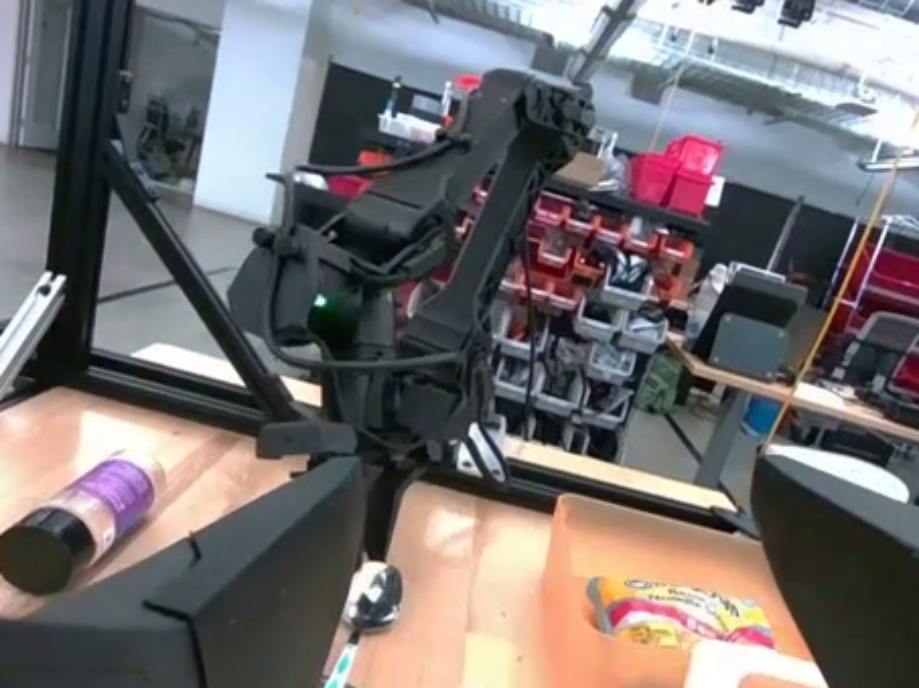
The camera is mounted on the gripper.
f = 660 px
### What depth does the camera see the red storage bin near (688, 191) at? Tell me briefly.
I'd estimate 2.152 meters.

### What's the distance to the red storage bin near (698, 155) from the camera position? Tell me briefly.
Somewhere near 2.134 meters.

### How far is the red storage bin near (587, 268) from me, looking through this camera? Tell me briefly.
Close to 2.212 meters.

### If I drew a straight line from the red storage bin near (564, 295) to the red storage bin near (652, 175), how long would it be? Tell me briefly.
Somewhere around 0.483 meters.

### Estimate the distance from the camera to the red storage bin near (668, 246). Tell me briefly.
About 2.206 meters.

